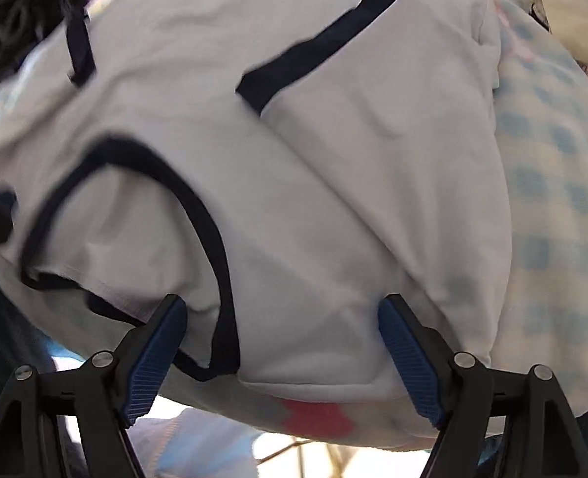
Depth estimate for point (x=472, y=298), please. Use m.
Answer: 0.111m
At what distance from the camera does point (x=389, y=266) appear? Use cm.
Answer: 12.0cm
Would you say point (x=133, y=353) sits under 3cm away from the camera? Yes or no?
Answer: no
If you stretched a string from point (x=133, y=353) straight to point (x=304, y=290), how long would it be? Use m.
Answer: 0.063m
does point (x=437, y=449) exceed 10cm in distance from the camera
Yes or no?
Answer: no
